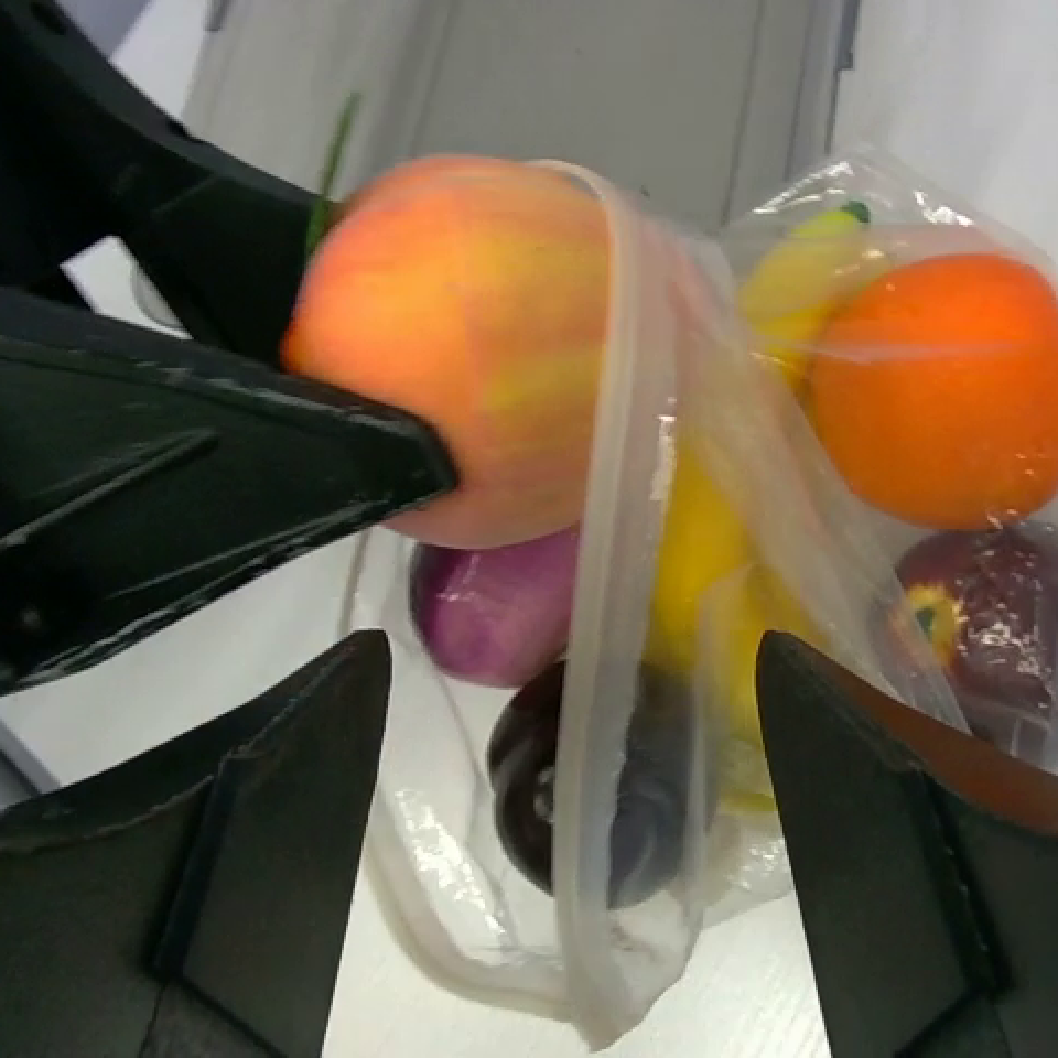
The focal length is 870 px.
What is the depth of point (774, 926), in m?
0.30
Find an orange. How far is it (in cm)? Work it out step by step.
Position in the image: (955, 408)
Opposite edges: (889, 272), (1018, 518)
Apparent size = √((1018 - 889)² + (518 - 272)²) = 278 px
Real size ≈ 7.5 cm
Depth = focal length · real size / apparent size = 870 · 7.5 / 278 = 23.5 cm
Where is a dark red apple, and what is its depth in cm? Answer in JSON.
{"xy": [1034, 618], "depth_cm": 22.3}
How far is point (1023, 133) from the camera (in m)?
0.36
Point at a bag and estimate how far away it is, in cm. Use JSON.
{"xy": [818, 369], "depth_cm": 23.9}
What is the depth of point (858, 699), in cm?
10.8
